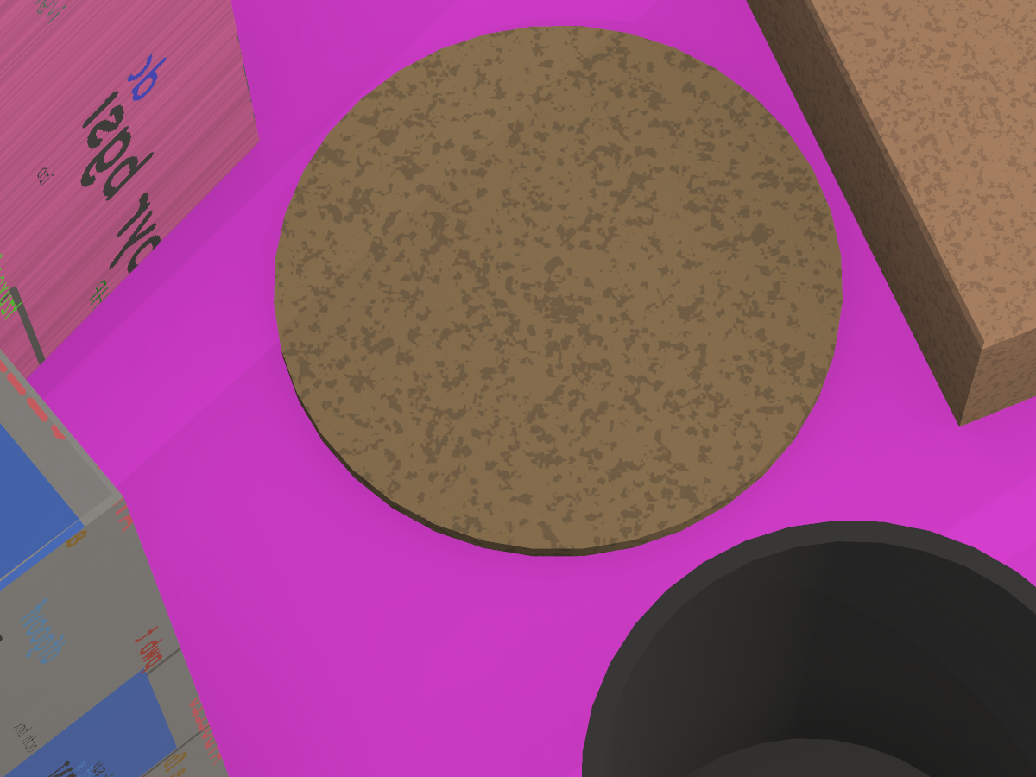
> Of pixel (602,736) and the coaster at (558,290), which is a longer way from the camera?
It's the coaster at (558,290).
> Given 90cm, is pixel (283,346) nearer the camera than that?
yep
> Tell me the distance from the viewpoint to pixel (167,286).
Somewhere near 59.2cm.
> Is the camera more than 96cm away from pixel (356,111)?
nope
